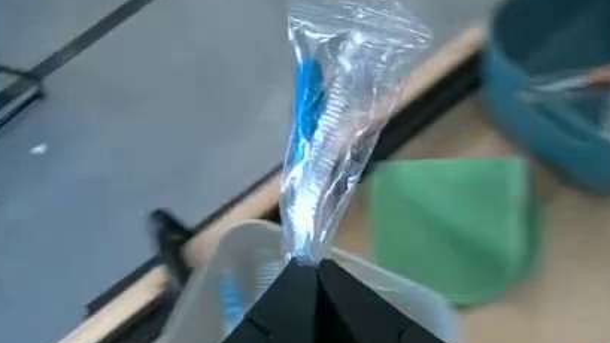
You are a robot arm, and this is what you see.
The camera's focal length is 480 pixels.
In this image, the depth of pixel x=446, y=57 is roughly 0.376 metres.
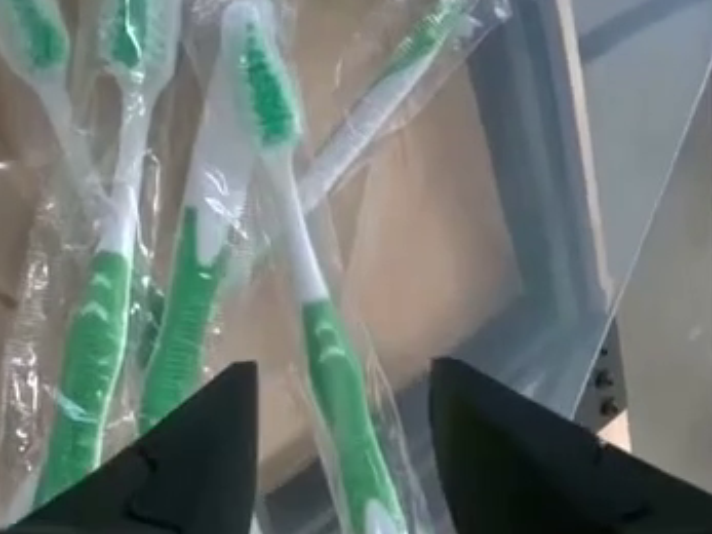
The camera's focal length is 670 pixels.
In this image, the depth of pixel x=528, y=233 is roughly 0.238 metres.
